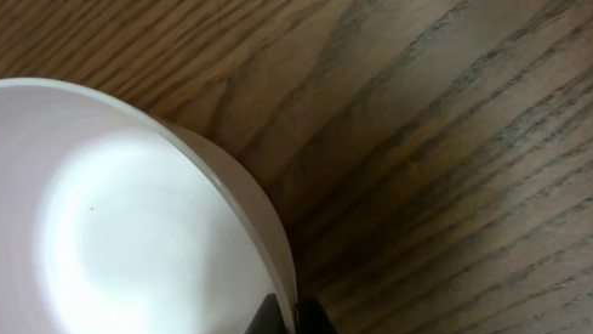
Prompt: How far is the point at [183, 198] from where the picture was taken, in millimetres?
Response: It's 127 millimetres away.

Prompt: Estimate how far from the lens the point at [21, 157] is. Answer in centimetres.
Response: Depth: 11.8 centimetres.

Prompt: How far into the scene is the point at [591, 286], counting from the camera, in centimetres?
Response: Looks like 10.1 centimetres.

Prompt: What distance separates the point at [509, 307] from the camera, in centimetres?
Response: It's about 10.7 centimetres away.

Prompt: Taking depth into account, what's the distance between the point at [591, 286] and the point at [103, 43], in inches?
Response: They're about 6.5 inches apart.

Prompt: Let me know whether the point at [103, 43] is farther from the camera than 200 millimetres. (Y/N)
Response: N.

